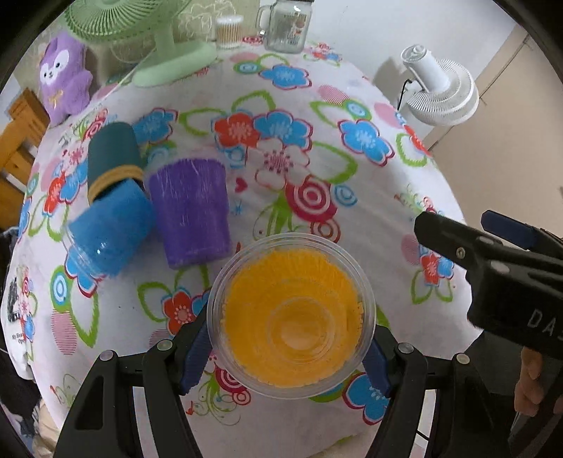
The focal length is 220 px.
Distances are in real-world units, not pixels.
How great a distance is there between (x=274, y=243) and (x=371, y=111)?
29.8cm

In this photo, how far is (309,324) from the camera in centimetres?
9.7

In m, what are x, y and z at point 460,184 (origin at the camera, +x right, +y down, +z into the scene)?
(0.985, -0.337, 0.866)

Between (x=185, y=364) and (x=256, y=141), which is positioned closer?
(x=185, y=364)

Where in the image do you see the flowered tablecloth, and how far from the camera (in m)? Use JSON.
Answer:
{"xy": [316, 148], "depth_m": 0.232}

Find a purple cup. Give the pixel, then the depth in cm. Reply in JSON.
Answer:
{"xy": [191, 211], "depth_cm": 13.7}

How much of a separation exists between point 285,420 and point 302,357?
12.6 centimetres

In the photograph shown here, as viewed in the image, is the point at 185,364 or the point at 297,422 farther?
the point at 297,422

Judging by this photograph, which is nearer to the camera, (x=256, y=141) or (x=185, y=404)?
(x=185, y=404)

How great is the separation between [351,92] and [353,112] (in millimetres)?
60

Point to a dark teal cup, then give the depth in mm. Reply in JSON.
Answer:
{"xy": [112, 148], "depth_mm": 148}

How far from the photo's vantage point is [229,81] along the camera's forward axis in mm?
255

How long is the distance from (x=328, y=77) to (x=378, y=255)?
0.31 metres

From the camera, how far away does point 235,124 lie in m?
0.23

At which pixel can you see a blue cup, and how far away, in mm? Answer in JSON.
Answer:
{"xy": [105, 240], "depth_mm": 124}

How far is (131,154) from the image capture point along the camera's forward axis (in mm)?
160

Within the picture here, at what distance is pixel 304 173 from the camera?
0.22 m

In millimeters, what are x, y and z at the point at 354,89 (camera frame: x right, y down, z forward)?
(123, -268, 286)

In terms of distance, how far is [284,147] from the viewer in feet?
0.74

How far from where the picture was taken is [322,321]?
9.6 centimetres

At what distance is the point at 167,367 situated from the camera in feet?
0.21
